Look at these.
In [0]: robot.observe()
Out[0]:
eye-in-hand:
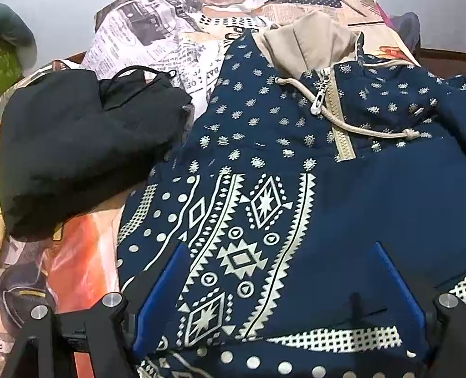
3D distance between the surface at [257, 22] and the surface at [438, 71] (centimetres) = 155.0
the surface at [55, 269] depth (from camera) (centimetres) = 26.3
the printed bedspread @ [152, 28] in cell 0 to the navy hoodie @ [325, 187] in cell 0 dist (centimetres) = 47.4
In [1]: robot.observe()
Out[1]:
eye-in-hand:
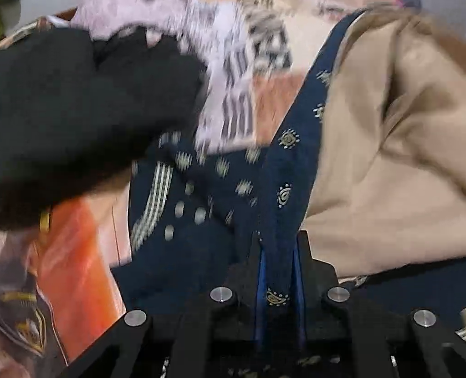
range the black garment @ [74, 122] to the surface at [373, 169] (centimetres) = 22.7
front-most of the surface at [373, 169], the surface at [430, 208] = surface at [430, 208]
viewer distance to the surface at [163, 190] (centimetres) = 21.4
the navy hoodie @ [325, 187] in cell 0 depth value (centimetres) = 22.9
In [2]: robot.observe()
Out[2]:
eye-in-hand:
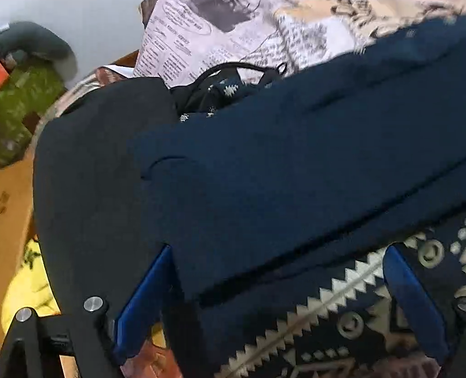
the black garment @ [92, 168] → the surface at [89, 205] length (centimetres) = 3.8
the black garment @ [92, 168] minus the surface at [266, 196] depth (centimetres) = 10.2
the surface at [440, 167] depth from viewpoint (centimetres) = 9.2
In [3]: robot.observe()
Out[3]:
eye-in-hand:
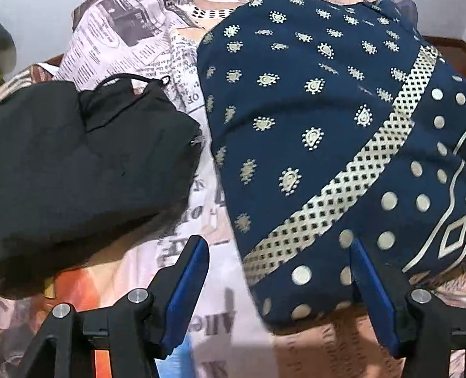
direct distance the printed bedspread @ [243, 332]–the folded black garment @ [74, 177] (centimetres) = 17.5
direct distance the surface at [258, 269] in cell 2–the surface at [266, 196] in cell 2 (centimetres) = 3.1
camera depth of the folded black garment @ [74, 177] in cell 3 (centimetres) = 20.7
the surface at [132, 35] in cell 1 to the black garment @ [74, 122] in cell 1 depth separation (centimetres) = 12.9
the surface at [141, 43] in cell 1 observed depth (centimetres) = 33.2
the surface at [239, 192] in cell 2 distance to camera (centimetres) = 12.3
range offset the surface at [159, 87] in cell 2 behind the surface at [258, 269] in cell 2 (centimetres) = 17.8
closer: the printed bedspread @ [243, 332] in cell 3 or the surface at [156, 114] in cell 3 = printed bedspread @ [243, 332] in cell 3
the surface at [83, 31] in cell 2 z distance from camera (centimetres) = 107.5
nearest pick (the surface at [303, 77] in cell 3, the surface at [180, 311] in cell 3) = surface at [180, 311] in cell 3
